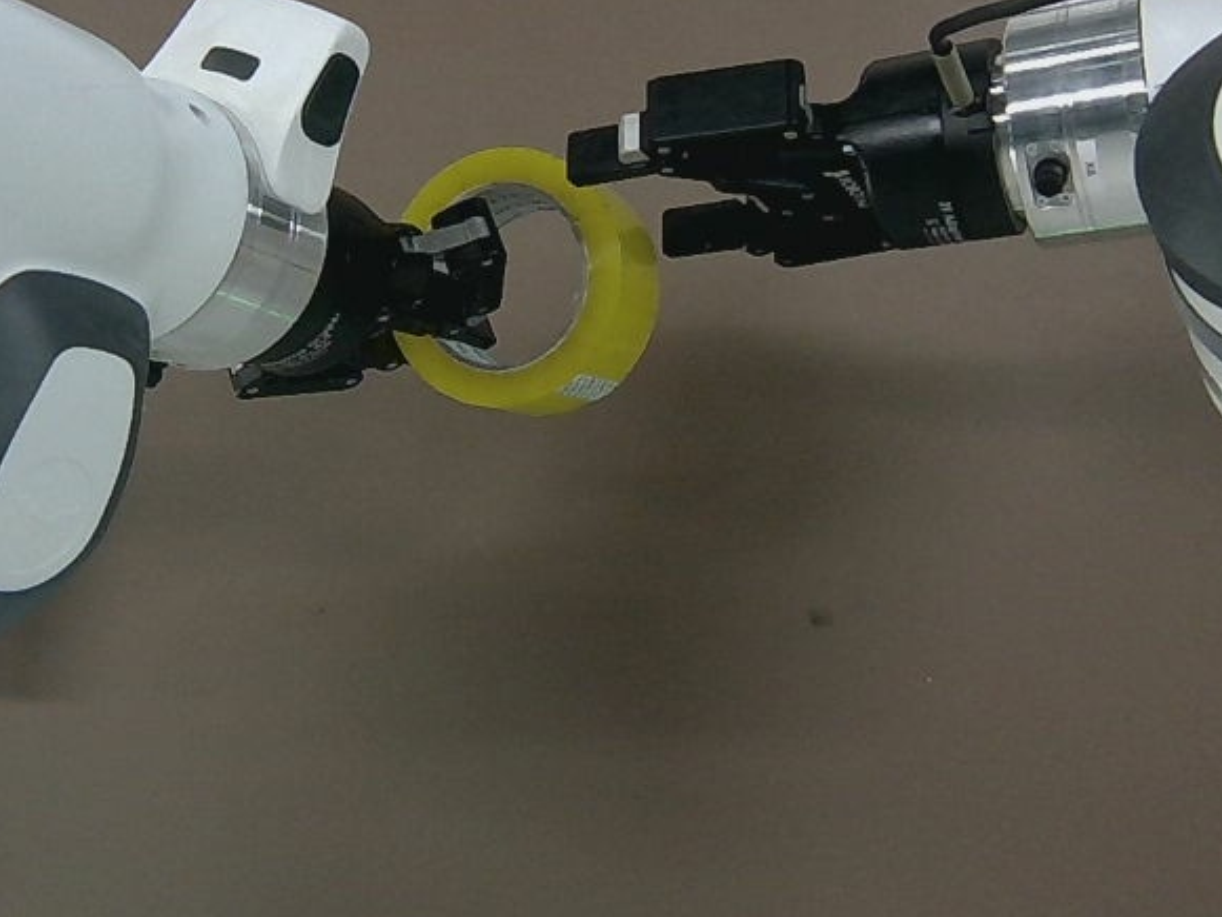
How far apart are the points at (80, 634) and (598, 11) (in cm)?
47.8
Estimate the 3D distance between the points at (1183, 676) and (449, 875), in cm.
44.0
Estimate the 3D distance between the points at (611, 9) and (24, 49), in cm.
54.2
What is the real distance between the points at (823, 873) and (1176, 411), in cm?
33.7
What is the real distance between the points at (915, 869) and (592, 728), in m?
0.200
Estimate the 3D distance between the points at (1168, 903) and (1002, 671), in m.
0.155
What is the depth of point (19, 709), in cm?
83.1
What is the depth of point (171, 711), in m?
0.836
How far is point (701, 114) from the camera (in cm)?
52.5
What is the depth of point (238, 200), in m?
0.441
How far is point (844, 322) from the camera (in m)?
0.851
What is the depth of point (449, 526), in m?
0.842
